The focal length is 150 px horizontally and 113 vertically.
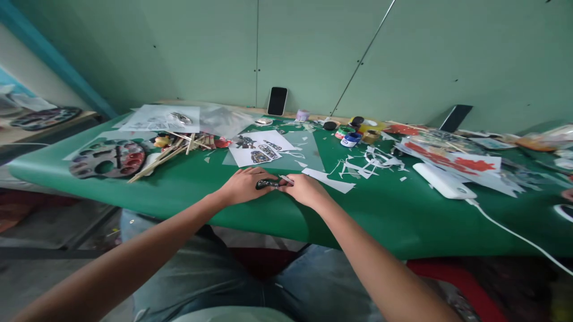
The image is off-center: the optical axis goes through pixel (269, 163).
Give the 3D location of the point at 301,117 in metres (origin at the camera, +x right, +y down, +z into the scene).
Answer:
(0.142, -0.275, 0.647)

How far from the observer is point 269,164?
0.423 metres

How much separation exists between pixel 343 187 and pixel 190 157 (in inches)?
17.45

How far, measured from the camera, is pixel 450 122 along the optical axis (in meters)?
0.724

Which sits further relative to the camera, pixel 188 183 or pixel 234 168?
pixel 234 168

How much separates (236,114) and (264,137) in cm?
24.5

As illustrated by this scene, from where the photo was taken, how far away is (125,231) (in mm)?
373

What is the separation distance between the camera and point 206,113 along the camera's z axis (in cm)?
61.0

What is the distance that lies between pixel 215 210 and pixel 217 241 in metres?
0.233

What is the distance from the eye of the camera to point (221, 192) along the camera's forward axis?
28.8 centimetres

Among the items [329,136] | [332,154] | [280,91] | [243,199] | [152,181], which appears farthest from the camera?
[280,91]

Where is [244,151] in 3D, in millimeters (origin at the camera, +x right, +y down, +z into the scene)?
(-80, -53, 463)

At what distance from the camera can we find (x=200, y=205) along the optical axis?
10.41 inches

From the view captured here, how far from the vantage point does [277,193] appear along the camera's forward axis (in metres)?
0.349

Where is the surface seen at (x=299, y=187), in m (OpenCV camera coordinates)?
(0.060, 0.063, 0.294)

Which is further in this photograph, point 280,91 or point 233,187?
point 280,91

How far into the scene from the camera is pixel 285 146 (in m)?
0.501

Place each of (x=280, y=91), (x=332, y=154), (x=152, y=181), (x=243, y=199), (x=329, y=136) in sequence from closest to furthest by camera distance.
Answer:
(x=243, y=199), (x=152, y=181), (x=332, y=154), (x=329, y=136), (x=280, y=91)

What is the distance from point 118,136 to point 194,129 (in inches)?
9.46

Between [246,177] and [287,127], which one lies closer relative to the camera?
[246,177]

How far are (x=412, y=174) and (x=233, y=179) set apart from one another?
0.549m

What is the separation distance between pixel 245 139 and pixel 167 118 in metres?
0.319

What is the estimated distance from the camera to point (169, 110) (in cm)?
59.0
